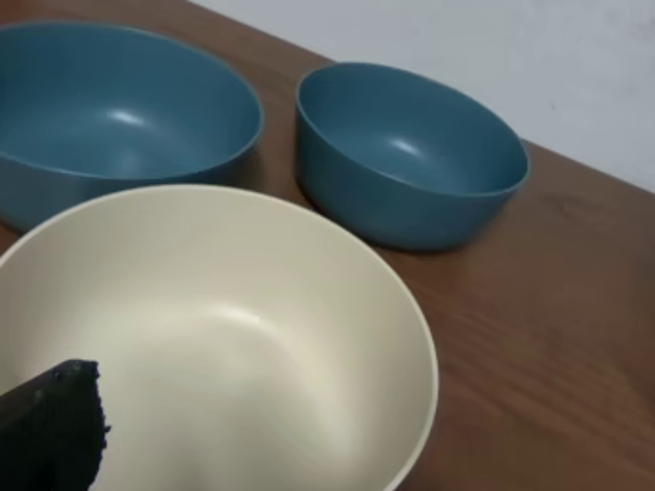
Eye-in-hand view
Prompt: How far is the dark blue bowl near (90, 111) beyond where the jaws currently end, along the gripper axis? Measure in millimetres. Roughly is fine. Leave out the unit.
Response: 307

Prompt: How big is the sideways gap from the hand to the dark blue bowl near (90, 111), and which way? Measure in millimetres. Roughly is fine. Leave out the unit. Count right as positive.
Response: -193

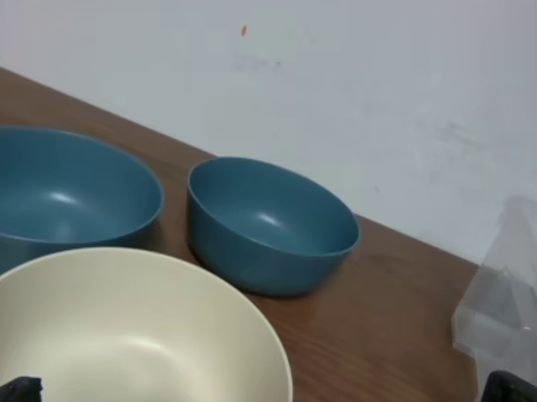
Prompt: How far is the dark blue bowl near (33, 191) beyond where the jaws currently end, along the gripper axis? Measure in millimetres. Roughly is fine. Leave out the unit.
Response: 306

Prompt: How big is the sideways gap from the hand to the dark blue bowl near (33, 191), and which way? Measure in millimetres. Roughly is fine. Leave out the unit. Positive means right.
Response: -195

